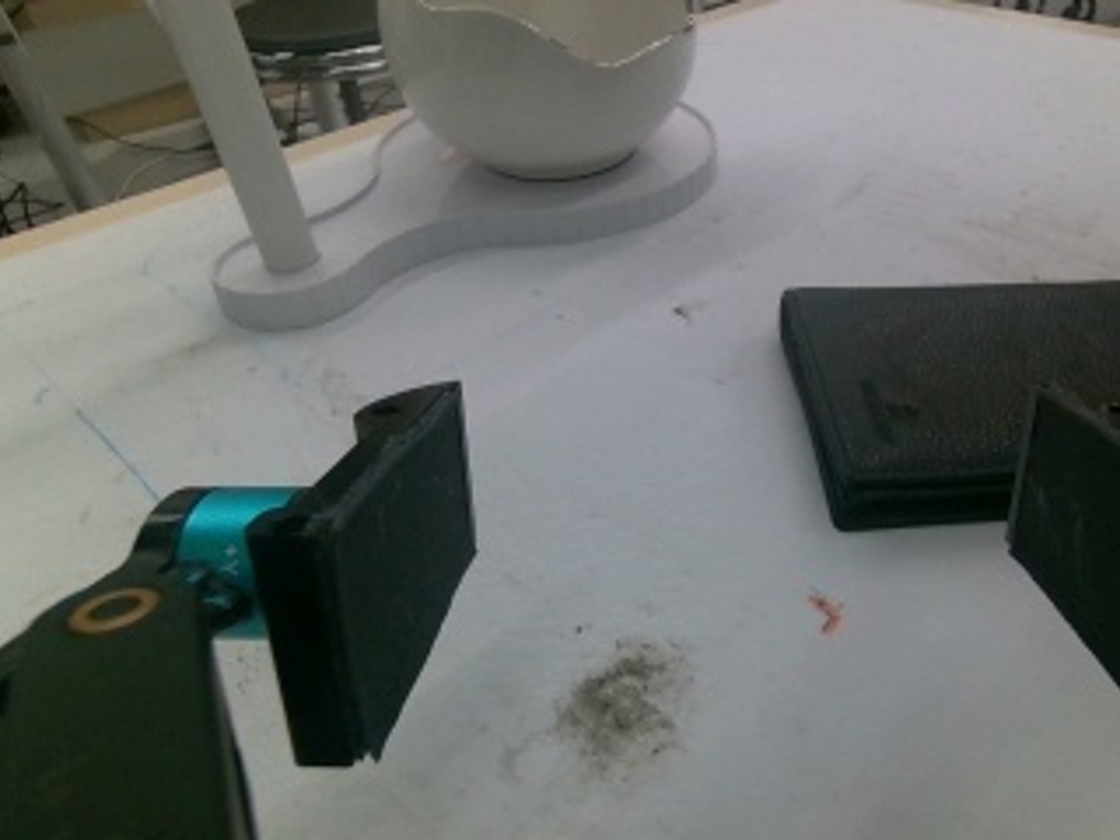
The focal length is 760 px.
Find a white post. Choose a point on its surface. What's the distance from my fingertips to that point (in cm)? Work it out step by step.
Where the fingertips would meet: pixel (740, 470), depth ≈ 11.4 cm
White post: pixel (281, 218), depth ≈ 27.7 cm
Ahead = object depth - fingertip depth = 27.7 - 11.4 = 16.3 cm
Right of the fingertips ≈ -15.4 cm
Down from the fingertips ≈ -8.2 cm
Total distance = √(ahead² + right² + down²) = √(16.3² + (-15.4)² + (-8.2)²) = 23.9 cm
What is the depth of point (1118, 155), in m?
0.406
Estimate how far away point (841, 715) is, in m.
0.168
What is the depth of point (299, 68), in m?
0.982
